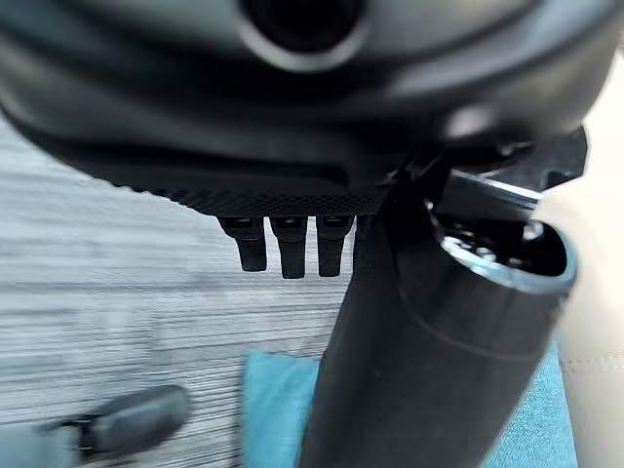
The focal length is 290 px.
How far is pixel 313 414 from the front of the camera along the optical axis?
0.095m

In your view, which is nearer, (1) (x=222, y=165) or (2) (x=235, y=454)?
(1) (x=222, y=165)

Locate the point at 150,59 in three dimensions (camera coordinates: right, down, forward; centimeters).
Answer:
(-2.8, -2.9, 4.7)

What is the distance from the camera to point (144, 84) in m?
0.049

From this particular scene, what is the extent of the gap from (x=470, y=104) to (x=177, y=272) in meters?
0.593

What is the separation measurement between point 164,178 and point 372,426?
3.01 inches

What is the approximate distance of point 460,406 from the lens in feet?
0.218

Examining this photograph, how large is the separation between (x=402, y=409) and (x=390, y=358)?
1.3cm

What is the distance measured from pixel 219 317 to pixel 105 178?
53.2 centimetres

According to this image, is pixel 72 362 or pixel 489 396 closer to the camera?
pixel 489 396

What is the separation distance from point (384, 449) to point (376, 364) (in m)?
0.025

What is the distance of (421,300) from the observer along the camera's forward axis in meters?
0.061

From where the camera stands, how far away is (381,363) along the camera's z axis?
71mm

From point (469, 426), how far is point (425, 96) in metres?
0.073

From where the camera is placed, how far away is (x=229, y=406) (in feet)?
1.679

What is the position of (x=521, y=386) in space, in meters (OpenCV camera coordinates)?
(0.044, 0.032, 0.067)

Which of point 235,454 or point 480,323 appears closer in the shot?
point 480,323

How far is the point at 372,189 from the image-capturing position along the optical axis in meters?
0.069

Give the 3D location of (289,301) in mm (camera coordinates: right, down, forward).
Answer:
(-74, 114, 597)

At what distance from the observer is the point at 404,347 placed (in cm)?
6.6

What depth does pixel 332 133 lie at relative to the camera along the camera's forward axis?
0.056 meters
